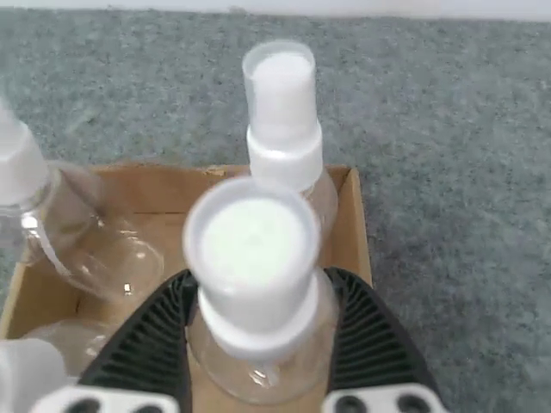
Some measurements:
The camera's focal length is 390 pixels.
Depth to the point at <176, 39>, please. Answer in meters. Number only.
0.37
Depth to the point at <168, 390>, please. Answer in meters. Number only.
0.08
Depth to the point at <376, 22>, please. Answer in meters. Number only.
0.36
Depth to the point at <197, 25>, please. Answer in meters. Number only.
0.37
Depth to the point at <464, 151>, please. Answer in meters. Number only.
0.29
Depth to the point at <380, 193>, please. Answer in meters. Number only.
0.28
